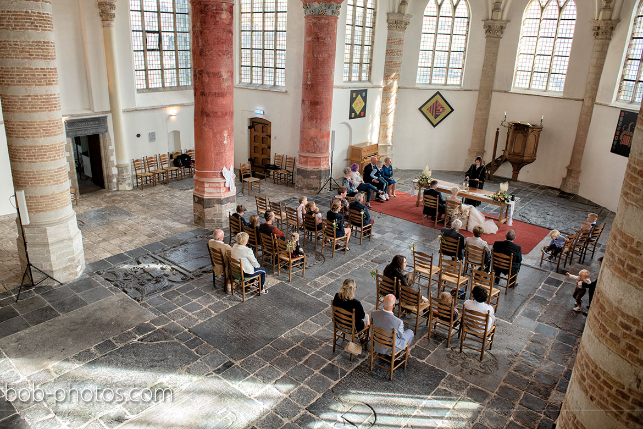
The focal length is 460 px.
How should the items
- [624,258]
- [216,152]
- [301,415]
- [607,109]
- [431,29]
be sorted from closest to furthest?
[624,258] < [301,415] < [216,152] < [607,109] < [431,29]

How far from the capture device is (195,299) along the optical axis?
9227 mm

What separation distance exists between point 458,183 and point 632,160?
15.3 m

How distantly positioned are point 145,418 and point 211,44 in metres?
8.83

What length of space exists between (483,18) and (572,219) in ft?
29.8

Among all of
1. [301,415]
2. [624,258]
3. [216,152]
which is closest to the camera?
[624,258]

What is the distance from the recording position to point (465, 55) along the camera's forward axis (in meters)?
19.9

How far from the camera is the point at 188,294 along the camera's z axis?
9414 millimetres

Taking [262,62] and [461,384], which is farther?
[262,62]

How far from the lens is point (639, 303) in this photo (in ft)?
12.2

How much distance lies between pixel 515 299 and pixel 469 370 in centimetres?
306

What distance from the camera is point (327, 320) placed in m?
8.65

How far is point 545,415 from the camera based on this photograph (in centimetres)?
655

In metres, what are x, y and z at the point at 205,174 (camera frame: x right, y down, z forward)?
(-3.14, -1.10, 12.60)

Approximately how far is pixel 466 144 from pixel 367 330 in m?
15.1

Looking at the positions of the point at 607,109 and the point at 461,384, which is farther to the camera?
the point at 607,109

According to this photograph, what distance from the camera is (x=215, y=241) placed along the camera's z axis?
9289 millimetres

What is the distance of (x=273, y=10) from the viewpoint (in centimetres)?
1727

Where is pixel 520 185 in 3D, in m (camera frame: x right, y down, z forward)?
(8.19, -1.19, 19.12)

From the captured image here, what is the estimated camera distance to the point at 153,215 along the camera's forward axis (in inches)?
546

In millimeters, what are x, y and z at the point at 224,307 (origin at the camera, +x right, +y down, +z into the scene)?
(-1874, 1789, 8961)

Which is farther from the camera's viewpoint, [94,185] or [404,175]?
[404,175]

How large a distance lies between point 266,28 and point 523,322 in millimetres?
13974
